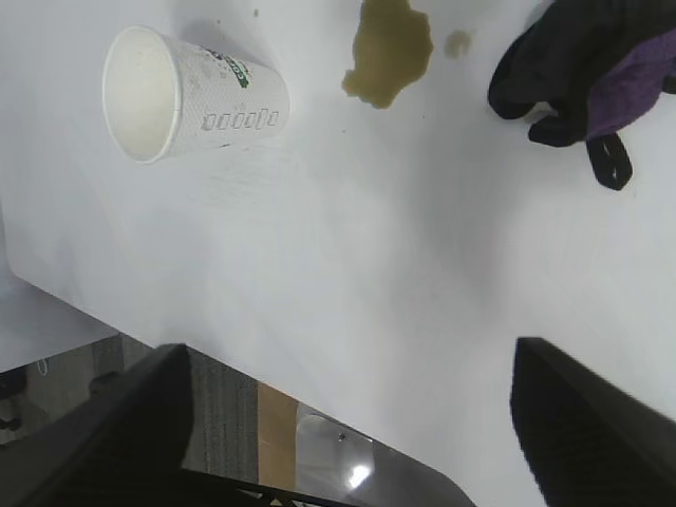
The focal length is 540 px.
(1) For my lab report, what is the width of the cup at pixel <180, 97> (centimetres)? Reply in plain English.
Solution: The true width of the cup at pixel <180, 97> is 7.5 centimetres.
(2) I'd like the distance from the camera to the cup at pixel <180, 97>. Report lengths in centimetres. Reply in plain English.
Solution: The estimated depth of the cup at pixel <180, 97> from the camera is 32.9 centimetres.
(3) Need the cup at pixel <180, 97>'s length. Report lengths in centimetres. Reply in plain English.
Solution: The object referred to as the cup at pixel <180, 97> is roughly 11.8 centimetres long.
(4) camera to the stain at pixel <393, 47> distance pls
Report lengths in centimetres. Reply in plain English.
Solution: The stain at pixel <393, 47> sits 36.7 centimetres from the camera.
